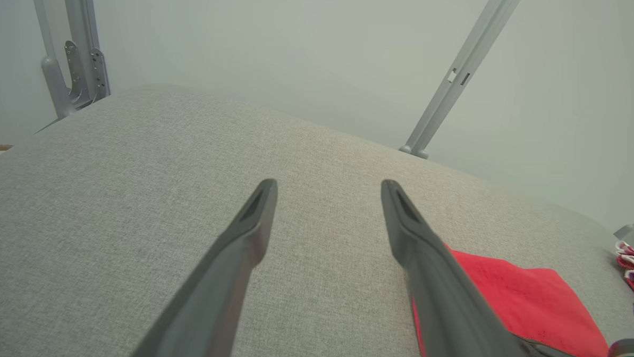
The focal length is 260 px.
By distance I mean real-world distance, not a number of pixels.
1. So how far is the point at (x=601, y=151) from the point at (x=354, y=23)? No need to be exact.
roughly 85 centimetres
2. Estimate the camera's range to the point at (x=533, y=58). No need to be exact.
roughly 61 centimetres
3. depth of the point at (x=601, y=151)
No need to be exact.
roughly 75 centimetres
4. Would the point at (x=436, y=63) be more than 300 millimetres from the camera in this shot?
yes
